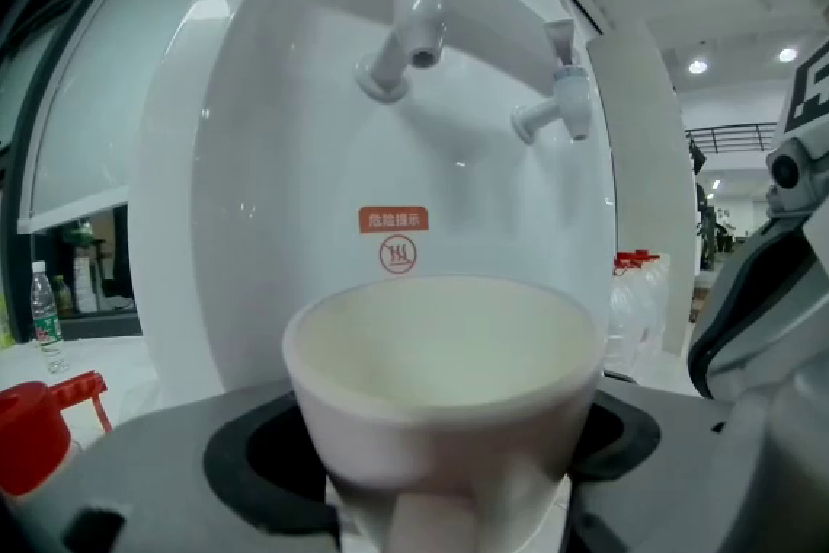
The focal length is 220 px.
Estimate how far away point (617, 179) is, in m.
0.94
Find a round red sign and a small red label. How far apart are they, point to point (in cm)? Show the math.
Round red sign: at (397, 255), depth ~ 12.8 cm
Small red label: at (394, 221), depth ~ 12.7 cm
Offset in the image plane ~ 2.0 cm
Depth offset = 12.8 - 12.7 = 0.1 cm
Total distance = sqrt(offset in the image plane**2 + depth offset**2) = sqrt(2.0**2 + 0.1**2) = 2.0 cm
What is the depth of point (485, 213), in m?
0.14
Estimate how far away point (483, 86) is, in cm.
14.1
